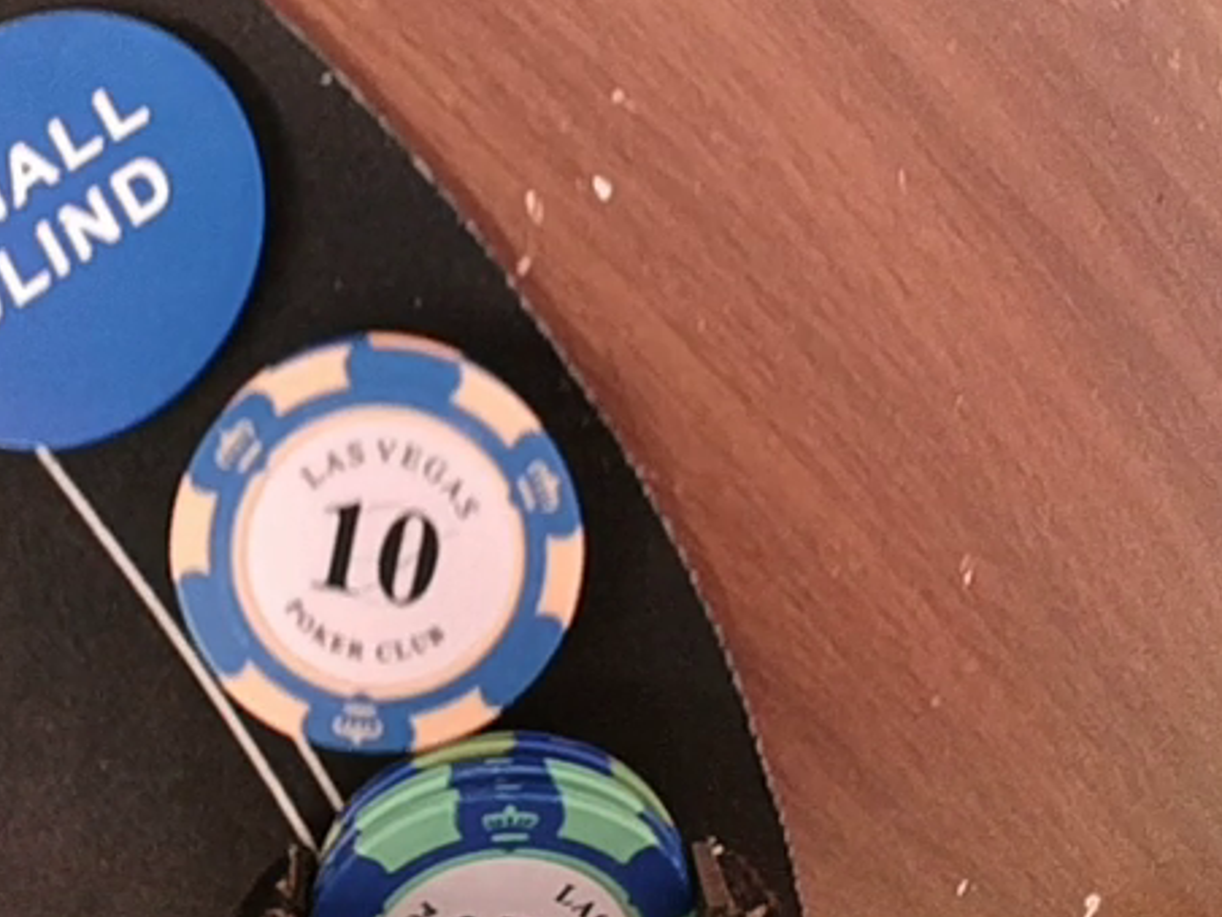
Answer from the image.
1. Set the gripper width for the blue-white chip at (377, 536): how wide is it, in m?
It measures about 0.041 metres.
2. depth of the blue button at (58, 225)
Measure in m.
It's roughly 0.088 metres from the lens.
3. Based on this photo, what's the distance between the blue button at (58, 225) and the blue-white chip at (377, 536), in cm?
4.7 centimetres
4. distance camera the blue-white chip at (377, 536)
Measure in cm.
The blue-white chip at (377, 536) sits about 8.6 centimetres away.
